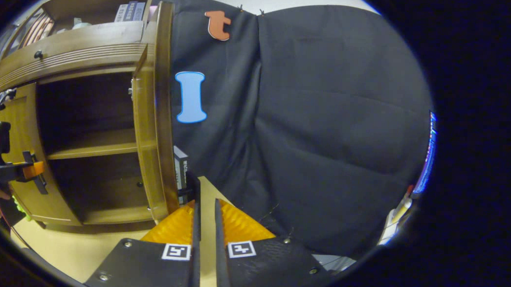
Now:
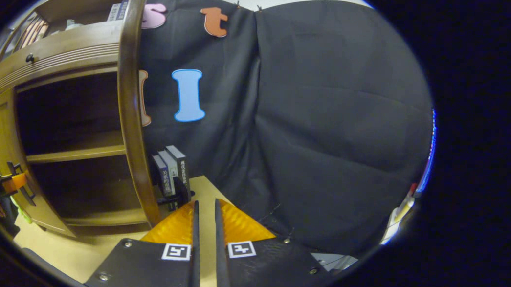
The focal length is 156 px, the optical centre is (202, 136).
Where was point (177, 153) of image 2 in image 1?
[180, 153]
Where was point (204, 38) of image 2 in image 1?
[207, 41]
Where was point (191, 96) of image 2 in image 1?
[194, 98]
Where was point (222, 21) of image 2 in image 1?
[225, 25]
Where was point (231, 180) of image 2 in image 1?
[230, 181]
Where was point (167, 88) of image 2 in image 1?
[170, 89]
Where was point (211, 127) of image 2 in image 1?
[211, 129]
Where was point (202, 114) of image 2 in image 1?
[204, 116]
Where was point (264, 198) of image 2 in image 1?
[263, 199]
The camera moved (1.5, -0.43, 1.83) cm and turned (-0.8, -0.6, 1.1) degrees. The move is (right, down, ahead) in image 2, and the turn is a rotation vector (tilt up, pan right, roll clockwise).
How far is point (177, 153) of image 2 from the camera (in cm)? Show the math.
Same point in image 1: (180, 153)
Lens distortion: small
Without the rotation = (180, 153) rotated by (0.8, 0.6, -1.1) degrees = (182, 151)
Disparity in x = 182 - 177 = 5 px, too small to triangulate
Estimated depth ~ 60.5 cm
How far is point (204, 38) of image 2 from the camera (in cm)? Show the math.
Same point in image 1: (207, 41)
Lens distortion: too large to triangulate
Estimated depth ~ 73.4 cm
